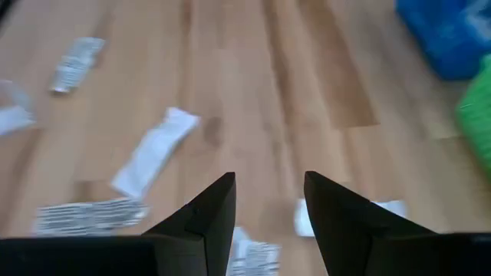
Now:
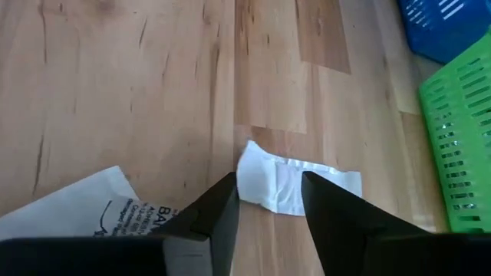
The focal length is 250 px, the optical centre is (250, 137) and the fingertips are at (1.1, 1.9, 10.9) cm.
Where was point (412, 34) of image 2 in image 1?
[438, 63]
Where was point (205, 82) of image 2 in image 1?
[273, 166]
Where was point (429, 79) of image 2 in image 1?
[460, 101]
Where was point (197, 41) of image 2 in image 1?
[265, 143]
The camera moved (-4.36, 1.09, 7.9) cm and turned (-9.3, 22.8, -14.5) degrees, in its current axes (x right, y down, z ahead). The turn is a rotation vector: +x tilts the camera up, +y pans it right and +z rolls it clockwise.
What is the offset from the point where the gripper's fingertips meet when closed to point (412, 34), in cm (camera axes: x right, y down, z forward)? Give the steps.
In image 1: (438, 63)
Lens distortion: small
With the camera's turn undone = (438, 63) rotated by (9.3, -22.8, 14.5) degrees = (333, 67)
Disparity in x = 333 − 412 = -79 px
Pixels from centre = 333 − 250 = 83 px
Depth = (focal length × move right − pixels from centre × move ahead) ÷ disparity = (250 × (-4.36) − 83 × 7.9) ÷ (-79) = (-1090 − 655.7) ÷ (-79) = -1745.7 ÷ (-79) = 22.1 cm
Right of the camera ≈ 14.4 cm
Down from the camera ≈ -9.3 cm
From the fingertips = (right, down, depth) − fingertips = (14.4, -9.3, 22.1) − (1.1, 1.9, 10.9) = (13.3, -11.2, 11.2) cm
Is that point where the fingertips would close? no
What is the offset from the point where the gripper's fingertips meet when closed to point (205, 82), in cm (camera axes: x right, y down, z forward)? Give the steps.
In image 1: (273, 166)
Lens distortion: small
With the camera's turn undone = (273, 166) rotated by (9.3, -22.8, 14.5) degrees = (169, 118)
Disparity in x = 169 − 205 = -36 px
Pixels from centre = 169 − 250 = -81 px
Depth = (focal length × move right − pixels from centre × move ahead) ÷ disparity = (250 × (-4.36) − (-81) × 7.9) ÷ (-36) = (-1090 − (-639.9)) ÷ (-36) = -450.1 ÷ (-36) = 12.5 cm
Right of the camera = (x − centre x) × depth ÷ focal length = (205 − 250) × 12.5 ÷ 250 = -2.2 cm
Down from the camera = (y − centre y) × depth ÷ focal length = (82 − 137) × 12.5 ÷ 250 = -2.8 cm
From the fingertips = (right, down, depth) − fingertips = (-2.2, -2.8, 12.5) − (1.1, 1.9, 10.9) = (-3.3, -4.7, 1.6) cm
Is that point where the fingertips would close? no
